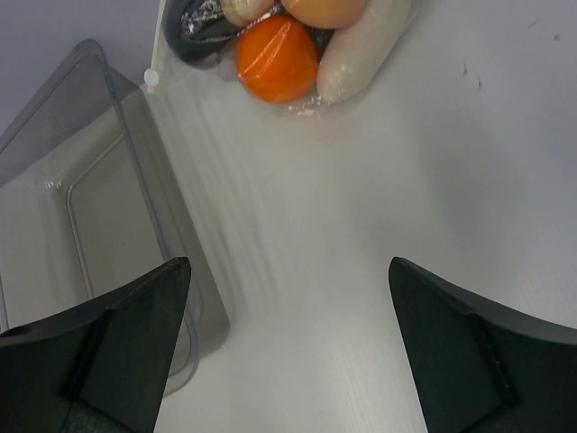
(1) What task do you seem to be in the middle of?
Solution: You seem to be getting ready to pick up some of the produce-like items, perhaps to put them in the clear bin.
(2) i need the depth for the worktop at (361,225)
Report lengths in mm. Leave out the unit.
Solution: 332
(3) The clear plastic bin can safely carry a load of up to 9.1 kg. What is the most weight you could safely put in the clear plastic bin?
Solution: The clear plastic bin can safely carry up to 9.1 kg.
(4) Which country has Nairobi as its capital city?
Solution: Nairobi is the capital of Kenya.
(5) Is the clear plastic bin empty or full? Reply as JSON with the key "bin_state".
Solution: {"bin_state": "empty"}
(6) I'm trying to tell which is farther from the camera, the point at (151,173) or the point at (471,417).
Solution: point at (151,173)
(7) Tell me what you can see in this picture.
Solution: Your two dark gripper fingers are open above a pale surface, with a clear plastic bin on the left and a cluster of colourful fruit- or vegetable-like items at the top.
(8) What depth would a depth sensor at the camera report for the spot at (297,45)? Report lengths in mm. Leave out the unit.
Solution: 293
